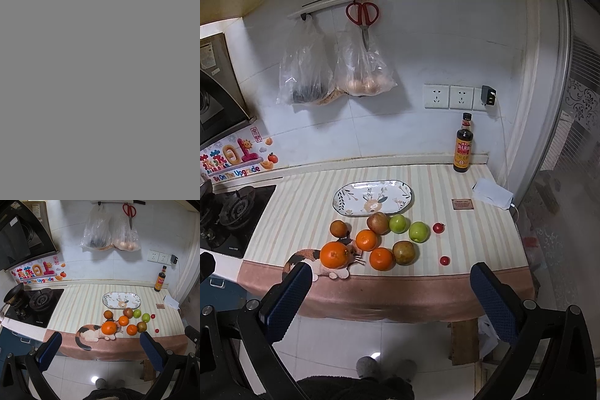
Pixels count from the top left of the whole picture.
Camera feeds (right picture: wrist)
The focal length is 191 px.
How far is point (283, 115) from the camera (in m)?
0.60
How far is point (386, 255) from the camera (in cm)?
47.9
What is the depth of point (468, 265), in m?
0.48
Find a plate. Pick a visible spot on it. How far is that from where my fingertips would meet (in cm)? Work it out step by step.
Where the fingertips would meet: pixel (392, 261), depth: about 12.9 cm
Plate: pixel (372, 198), depth: about 66.7 cm
Ahead = object depth - fingertip depth = 66.7 - 12.9 = 53.8 cm
Right of the fingertips: about -6.6 cm
Down from the fingertips: about -7.4 cm
Distance = sqrt(ahead^2 + right^2 + down^2) = sqrt(53.8^2 + (-6.6)^2 + (-7.4)^2) = 54.7 cm
